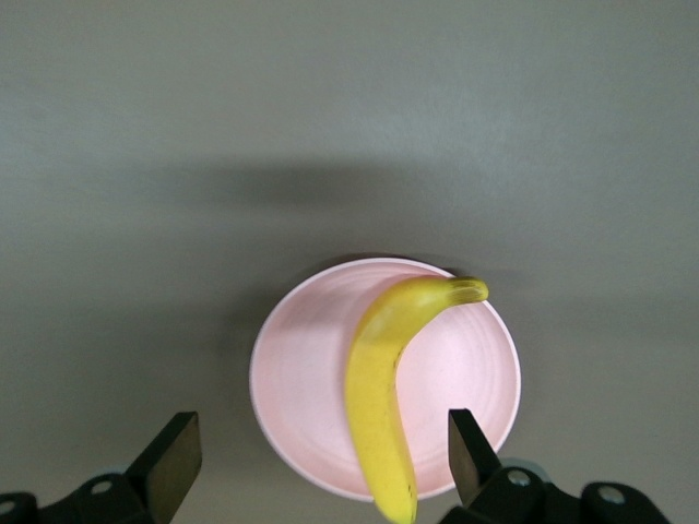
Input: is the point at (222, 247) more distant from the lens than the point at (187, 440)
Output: yes
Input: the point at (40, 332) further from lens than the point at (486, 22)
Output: yes
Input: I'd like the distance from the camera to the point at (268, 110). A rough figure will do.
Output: approx. 29 centimetres
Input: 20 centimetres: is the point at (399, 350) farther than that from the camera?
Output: yes
